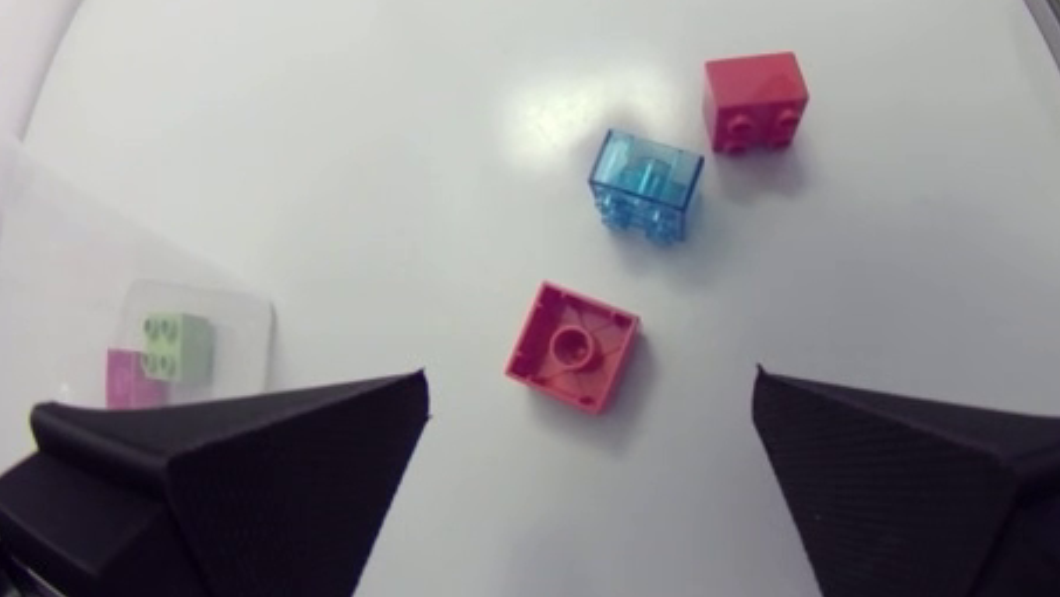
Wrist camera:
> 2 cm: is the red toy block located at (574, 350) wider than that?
Yes.
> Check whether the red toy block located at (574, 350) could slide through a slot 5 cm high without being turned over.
Yes.
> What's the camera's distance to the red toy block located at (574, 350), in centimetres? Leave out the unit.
16.2
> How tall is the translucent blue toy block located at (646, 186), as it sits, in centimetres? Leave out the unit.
3.1
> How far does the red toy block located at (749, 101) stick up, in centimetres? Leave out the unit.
3.2
